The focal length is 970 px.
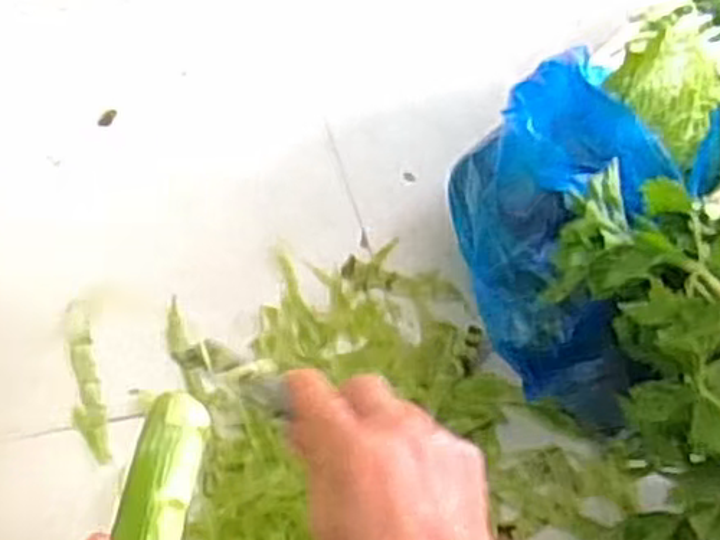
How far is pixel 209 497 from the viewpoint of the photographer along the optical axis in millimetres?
880

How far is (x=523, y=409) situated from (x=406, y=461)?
1.896ft

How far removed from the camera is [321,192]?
3.655 feet

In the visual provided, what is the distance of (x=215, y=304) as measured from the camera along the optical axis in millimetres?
1004

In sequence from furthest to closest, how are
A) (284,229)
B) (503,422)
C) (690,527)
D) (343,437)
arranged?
(284,229) → (503,422) → (690,527) → (343,437)

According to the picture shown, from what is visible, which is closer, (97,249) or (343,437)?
(343,437)

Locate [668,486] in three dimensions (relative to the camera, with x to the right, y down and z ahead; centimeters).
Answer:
(23.8, 16.7, 78.4)

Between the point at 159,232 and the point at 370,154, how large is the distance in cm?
27.1

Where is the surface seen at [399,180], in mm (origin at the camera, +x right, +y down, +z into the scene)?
(44, -104, 1131)

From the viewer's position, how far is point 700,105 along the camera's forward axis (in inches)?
38.20

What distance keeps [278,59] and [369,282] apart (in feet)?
1.142

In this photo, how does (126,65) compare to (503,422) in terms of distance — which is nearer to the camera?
(503,422)

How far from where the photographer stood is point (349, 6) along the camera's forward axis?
1.295 m

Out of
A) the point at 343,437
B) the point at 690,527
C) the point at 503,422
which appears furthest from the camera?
the point at 503,422

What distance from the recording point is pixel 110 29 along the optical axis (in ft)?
3.942

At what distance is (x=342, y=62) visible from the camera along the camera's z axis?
4.037ft

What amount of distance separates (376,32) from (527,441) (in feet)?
1.912

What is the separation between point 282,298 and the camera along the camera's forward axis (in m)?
1.029

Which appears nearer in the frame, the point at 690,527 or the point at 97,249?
the point at 690,527

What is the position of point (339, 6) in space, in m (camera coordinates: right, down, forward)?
(-0.029, -0.354, 1.291)

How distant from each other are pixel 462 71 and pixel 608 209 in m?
0.474

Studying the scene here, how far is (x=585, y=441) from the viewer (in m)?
0.981

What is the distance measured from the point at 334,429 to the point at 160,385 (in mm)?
557
